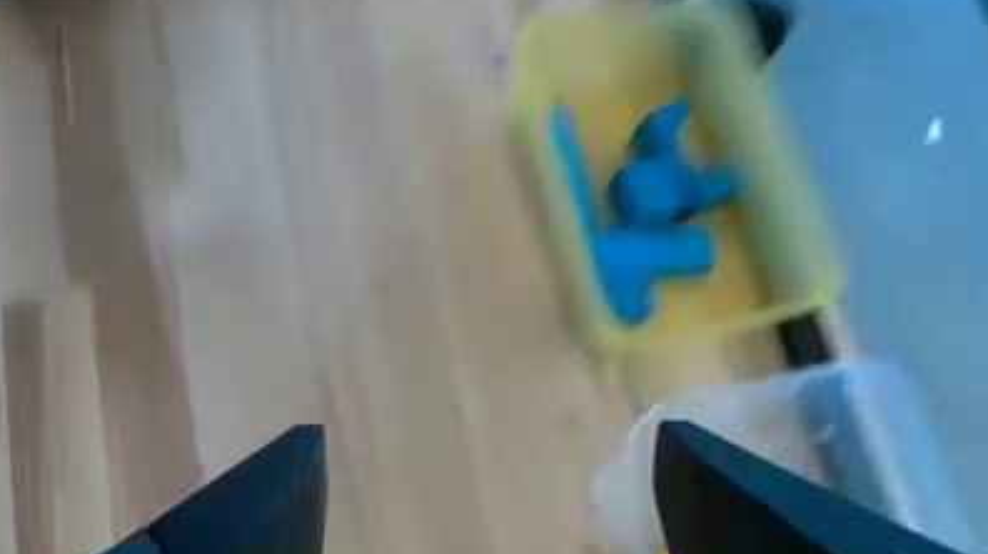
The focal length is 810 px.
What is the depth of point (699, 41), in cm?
47.9
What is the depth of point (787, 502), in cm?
7.9
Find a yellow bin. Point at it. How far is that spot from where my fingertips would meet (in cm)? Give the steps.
Where the fingertips would meet: pixel (504, 454), depth: about 10.9 cm
Yellow bin: pixel (605, 63), depth: about 49.0 cm
Ahead = object depth - fingertip depth = 49.0 - 10.9 = 38.1 cm
Right of the fingertips: about 9.8 cm
Down from the fingertips: about -17.2 cm
Total distance = sqrt(ahead^2 + right^2 + down^2) = sqrt(38.1^2 + 9.8^2 + (-17.2)^2) = 42.9 cm
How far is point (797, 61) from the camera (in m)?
1.636
